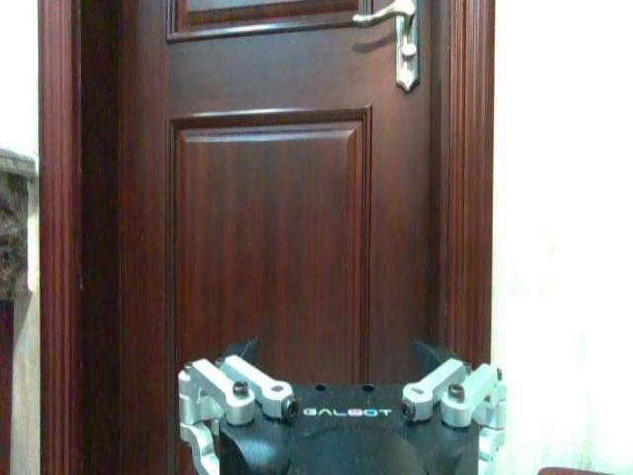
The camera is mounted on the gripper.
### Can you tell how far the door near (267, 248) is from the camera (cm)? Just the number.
68

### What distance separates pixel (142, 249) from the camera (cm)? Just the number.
72

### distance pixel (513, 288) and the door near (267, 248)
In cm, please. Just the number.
46

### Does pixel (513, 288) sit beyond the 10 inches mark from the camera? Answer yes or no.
yes

